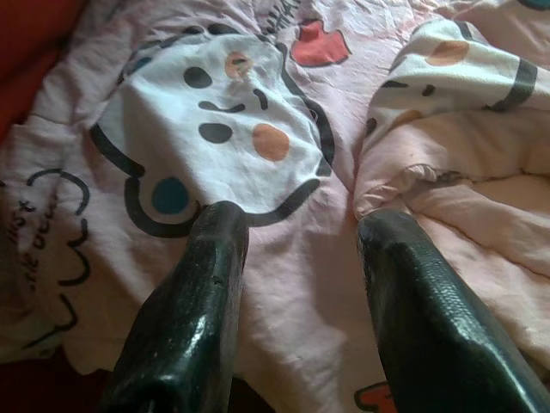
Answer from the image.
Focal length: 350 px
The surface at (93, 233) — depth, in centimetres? That's 22.8 cm.
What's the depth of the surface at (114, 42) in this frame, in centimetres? 32.2 cm, roughly.
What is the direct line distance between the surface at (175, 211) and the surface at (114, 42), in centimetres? About 20.6 cm apart.
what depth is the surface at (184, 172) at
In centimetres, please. Its depth is about 22.0 cm.
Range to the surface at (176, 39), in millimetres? Approximately 290 mm.
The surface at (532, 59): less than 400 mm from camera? yes
